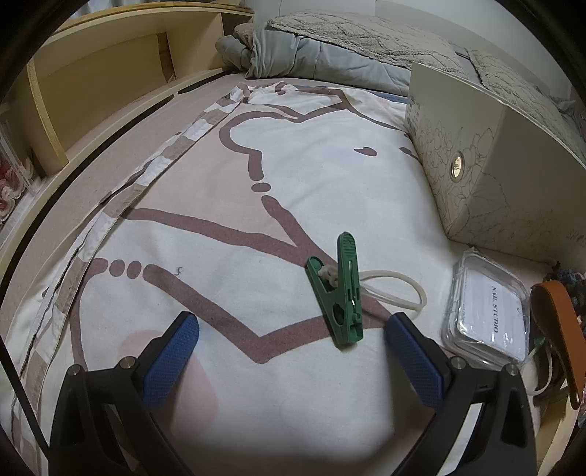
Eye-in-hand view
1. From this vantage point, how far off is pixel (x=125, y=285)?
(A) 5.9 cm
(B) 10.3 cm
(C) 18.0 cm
(B)
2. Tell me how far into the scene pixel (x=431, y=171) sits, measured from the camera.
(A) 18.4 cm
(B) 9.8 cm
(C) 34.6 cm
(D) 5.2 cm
(A)
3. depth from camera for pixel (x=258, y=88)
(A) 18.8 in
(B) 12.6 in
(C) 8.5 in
(B)
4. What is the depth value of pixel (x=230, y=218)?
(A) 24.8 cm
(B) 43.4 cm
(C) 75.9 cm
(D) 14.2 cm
(D)
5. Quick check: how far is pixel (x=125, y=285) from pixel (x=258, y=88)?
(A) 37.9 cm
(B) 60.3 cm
(A)
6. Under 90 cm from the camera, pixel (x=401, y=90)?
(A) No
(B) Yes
(B)
